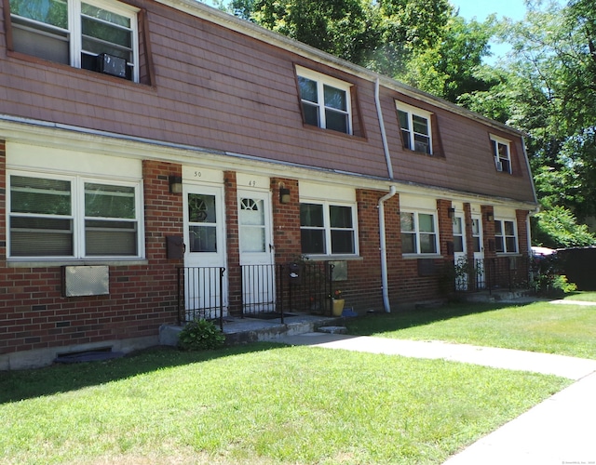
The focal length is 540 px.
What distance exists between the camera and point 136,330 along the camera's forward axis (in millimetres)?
7477

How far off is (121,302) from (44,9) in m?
4.11

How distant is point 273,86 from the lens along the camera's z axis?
9.98m

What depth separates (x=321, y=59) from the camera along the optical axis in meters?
11.1

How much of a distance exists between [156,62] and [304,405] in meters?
5.95

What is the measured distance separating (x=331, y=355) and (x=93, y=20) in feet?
19.1

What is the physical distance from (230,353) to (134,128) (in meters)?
3.48

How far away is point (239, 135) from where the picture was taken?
29.9 ft

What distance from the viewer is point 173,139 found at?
809 cm

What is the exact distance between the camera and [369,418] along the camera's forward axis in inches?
156

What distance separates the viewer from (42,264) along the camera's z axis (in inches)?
263

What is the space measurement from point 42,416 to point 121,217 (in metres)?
3.91

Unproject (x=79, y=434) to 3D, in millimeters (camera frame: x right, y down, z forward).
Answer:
(-1505, 1396, 3729)

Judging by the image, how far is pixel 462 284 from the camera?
13805 millimetres

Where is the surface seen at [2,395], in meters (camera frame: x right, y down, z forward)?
(-2.74, 1.51, 5.01)

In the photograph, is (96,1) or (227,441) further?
(96,1)

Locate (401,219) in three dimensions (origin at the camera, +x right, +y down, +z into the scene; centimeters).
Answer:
(244, -30, 1272)

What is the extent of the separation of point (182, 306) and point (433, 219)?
778 centimetres

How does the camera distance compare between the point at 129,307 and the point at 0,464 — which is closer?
the point at 0,464

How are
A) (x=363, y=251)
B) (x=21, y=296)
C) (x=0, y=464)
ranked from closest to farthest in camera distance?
(x=0, y=464)
(x=21, y=296)
(x=363, y=251)

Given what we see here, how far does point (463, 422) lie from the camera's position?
388cm

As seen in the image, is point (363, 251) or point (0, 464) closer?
point (0, 464)

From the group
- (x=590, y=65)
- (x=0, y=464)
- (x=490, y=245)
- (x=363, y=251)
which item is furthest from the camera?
(x=590, y=65)
